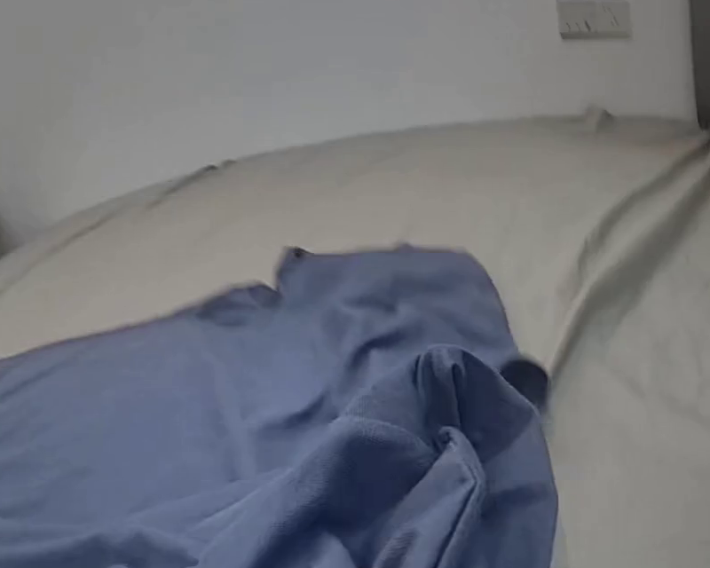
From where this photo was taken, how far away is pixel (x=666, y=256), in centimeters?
39 centimeters
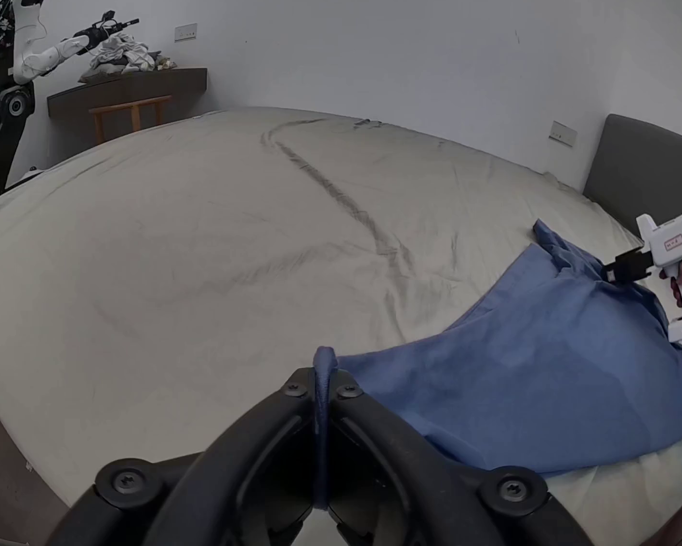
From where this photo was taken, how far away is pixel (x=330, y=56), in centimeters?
105 centimeters
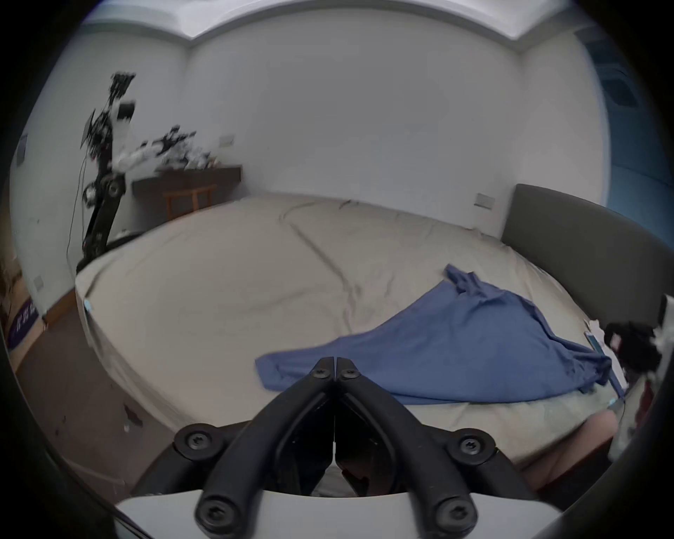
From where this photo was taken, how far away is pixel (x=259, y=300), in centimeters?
34 centimeters
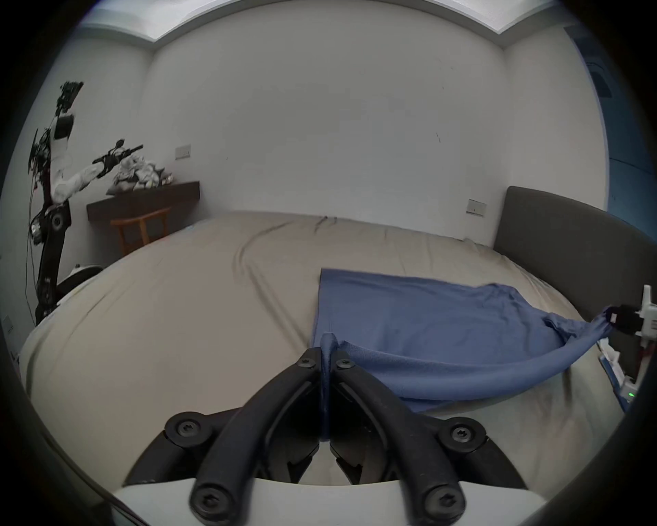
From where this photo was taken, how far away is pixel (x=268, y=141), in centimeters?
103 centimeters
